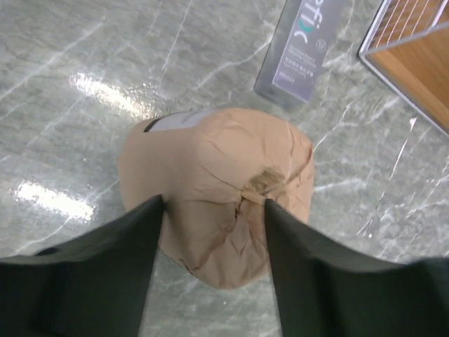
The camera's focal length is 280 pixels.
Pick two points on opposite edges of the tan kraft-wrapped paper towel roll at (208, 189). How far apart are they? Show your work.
Real size ≈ 10.0 cm
Edge pixels: (162, 249), (267, 114)
Size in pixels = √((267 − 162)² + (249 − 114)²) = 171 px
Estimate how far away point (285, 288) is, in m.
0.09
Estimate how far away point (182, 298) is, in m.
0.28
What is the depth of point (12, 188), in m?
0.22
